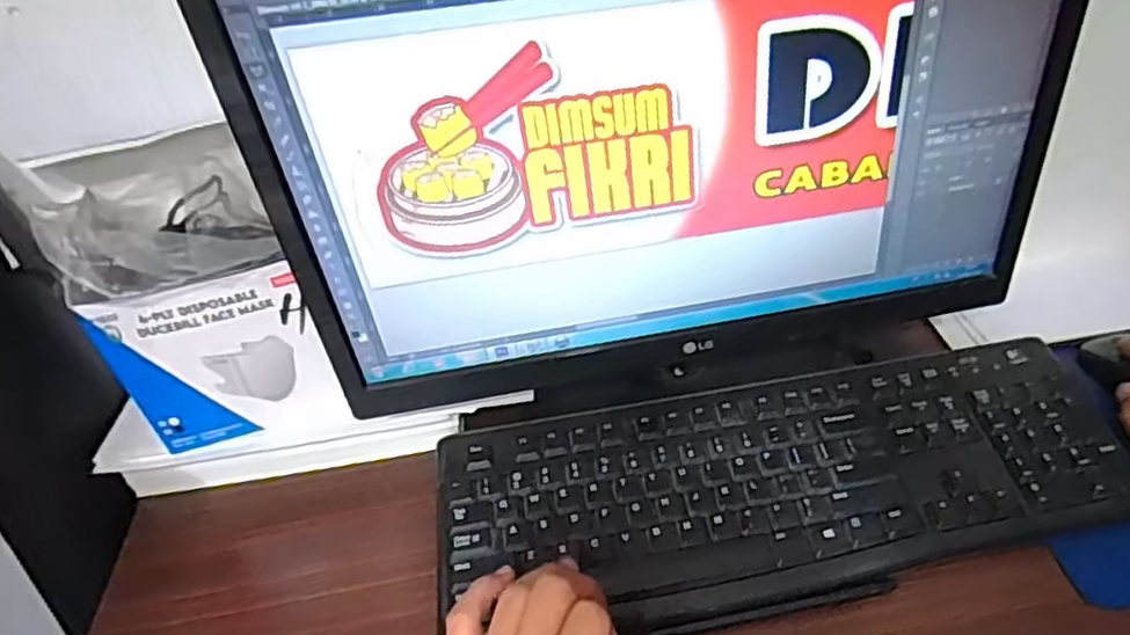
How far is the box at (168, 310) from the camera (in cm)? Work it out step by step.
Opposite edges: (115, 144), (244, 436)
Real size ≈ 19.9 cm
Apparent size = √((244 - 115)² + (436 - 144)²) = 319 px
Focal length ≈ 750 px
Depth = focal length · real size / apparent size = 750 · 19.9 / 319 = 46.8 cm
